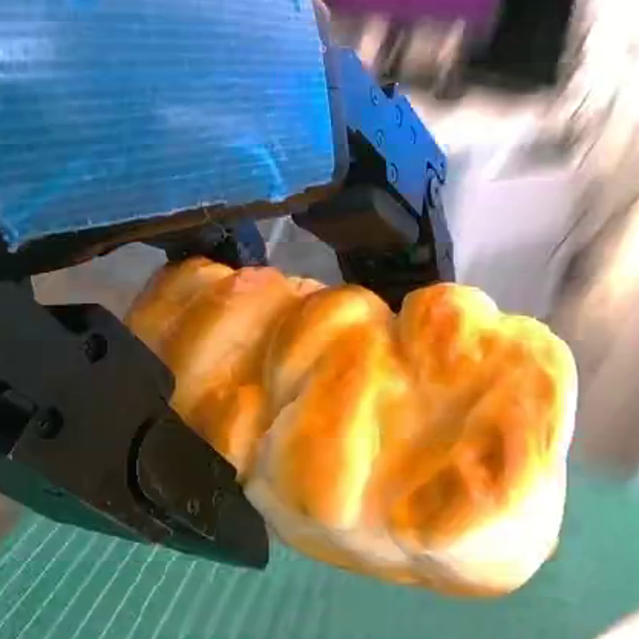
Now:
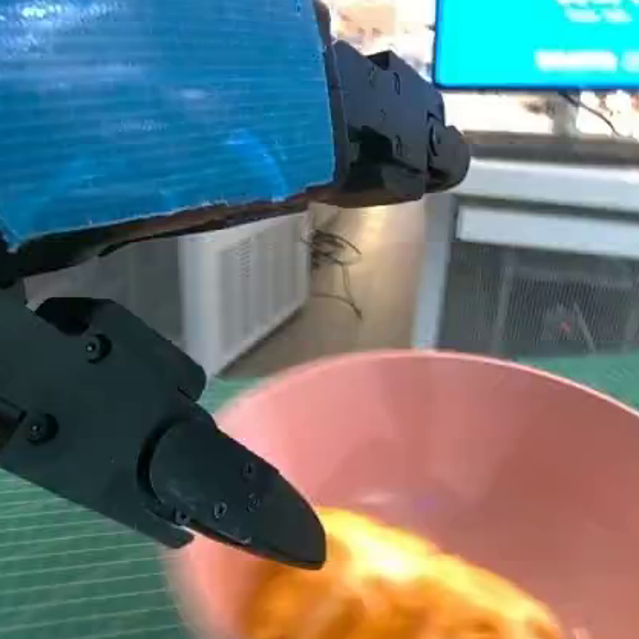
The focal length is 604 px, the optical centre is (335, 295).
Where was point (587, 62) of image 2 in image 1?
out of view
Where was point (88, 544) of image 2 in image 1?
[292, 637]
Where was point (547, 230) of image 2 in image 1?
out of view
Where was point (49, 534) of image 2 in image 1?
[255, 604]
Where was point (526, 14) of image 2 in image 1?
out of view
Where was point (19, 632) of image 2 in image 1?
out of view
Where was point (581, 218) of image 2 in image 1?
out of view
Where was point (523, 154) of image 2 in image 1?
out of view
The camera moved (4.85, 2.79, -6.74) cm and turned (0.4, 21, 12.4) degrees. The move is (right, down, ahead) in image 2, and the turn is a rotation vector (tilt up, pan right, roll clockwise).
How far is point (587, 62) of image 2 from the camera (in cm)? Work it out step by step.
Same point in image 1: out of view, so can't triangulate
Depth by eye ~ 107.8 cm
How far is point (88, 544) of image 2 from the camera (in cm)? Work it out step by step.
Same point in image 1: (292, 637)
Lens distortion: small
Without the rotation = (292, 637) rotated by (-0.4, -21, -12.4) degrees = (139, 695)
Disparity in y = 695 - 544 = 151 px
Pixels from centre = 695 - 295 = 400 px
Depth = (focal length * move down - pixels from centre * move ahead) / disparity = (604 * 2.79 - 400 * (-6.74)) / 151 = (1685.16 - (-2696)) / 151 = 4381.16 / 151 = 29.0 cm
